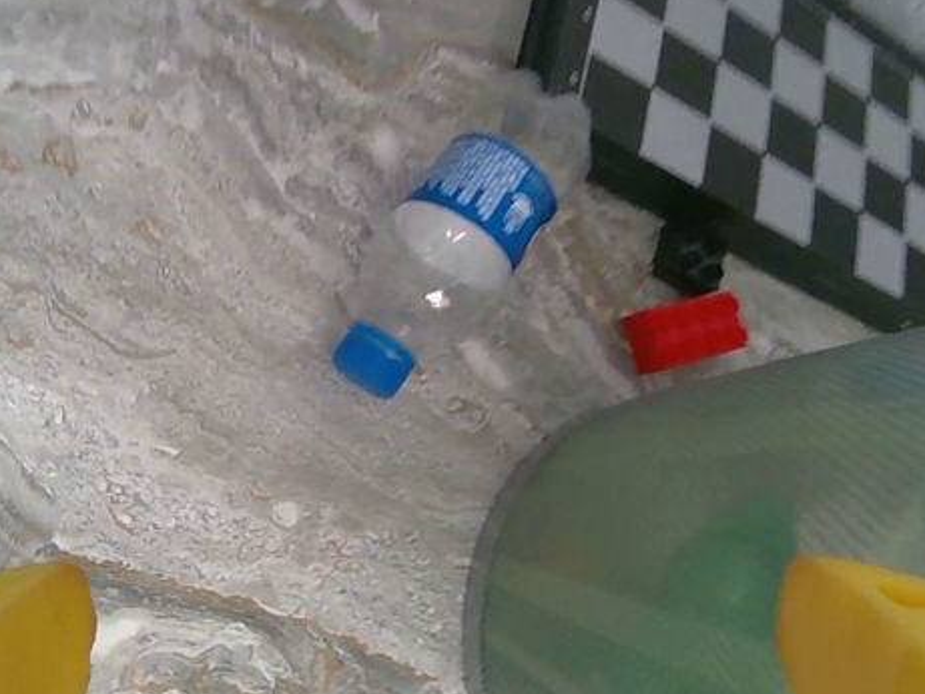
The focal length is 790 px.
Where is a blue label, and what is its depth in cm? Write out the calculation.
Location: (484, 179)
Edges: (440, 157), (539, 228)
Span in pixels = sqrt((539 - 440)^2 + (228 - 157)^2) = 122 px
Physical span: about 5.2 cm
Distance from the camera = focal length * physical span / span in pixels = 790 * 5.2 / 122 = 33.7 cm
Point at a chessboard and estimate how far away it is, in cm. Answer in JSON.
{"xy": [757, 113], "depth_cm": 43.1}
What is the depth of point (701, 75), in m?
0.417
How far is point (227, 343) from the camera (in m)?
0.320
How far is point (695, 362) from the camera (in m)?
0.428
